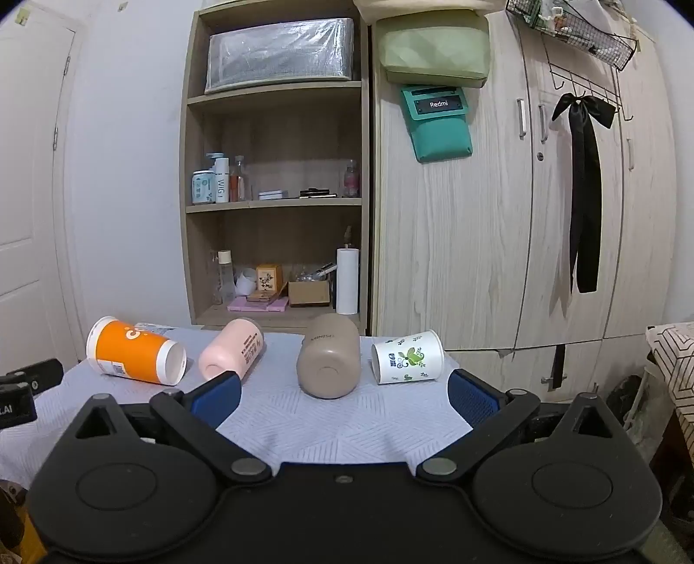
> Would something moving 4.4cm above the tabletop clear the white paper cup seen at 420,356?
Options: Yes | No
No
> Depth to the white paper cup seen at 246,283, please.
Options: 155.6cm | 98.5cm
98.5cm
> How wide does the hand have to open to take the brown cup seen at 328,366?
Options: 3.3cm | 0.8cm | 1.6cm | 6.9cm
6.9cm
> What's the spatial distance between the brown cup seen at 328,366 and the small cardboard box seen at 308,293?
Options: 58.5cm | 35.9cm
58.5cm
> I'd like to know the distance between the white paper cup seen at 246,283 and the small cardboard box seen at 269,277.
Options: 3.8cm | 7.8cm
7.8cm
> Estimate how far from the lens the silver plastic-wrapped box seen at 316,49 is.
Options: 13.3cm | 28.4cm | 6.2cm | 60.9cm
60.9cm
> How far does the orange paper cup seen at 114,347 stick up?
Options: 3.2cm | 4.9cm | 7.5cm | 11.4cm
7.5cm
